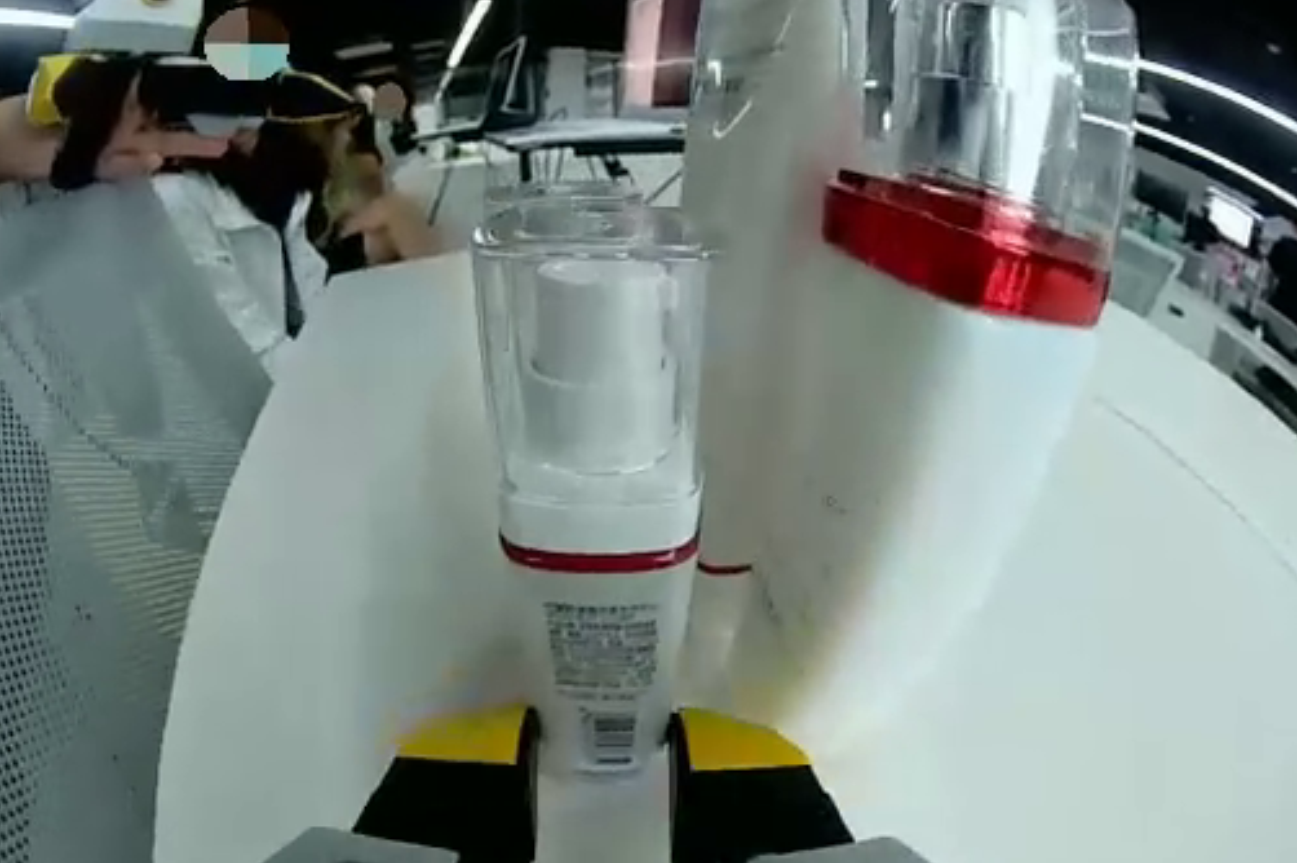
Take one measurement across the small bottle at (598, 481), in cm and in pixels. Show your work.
Actual size ≈ 2.5 cm
Opposite edges: (502, 481), (698, 481)
Size in pixels = 698 - 502 = 196 px
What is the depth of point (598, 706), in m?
0.086
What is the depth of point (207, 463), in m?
0.229
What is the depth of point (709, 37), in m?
0.088
